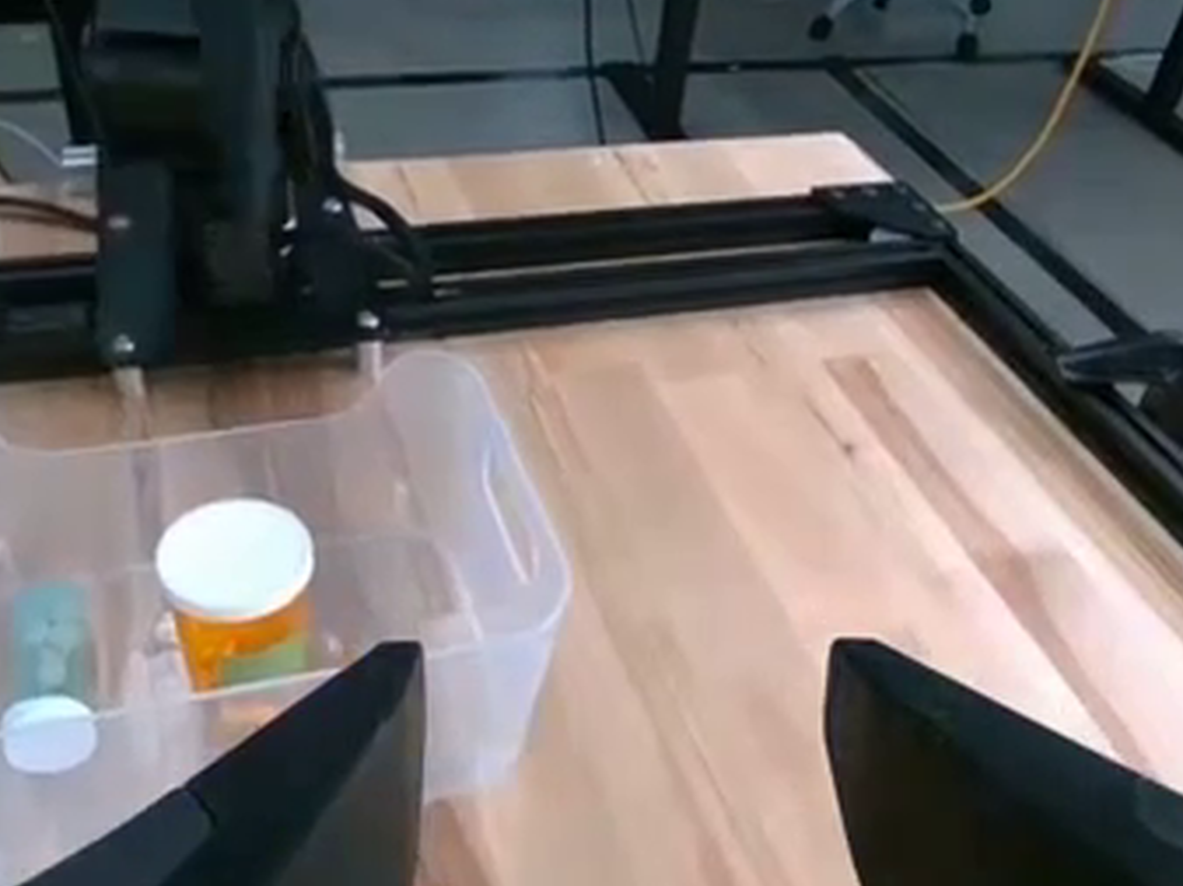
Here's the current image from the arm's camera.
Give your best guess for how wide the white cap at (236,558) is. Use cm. My estimate is 4.4 cm.
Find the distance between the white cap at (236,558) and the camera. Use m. Around 0.331 m.
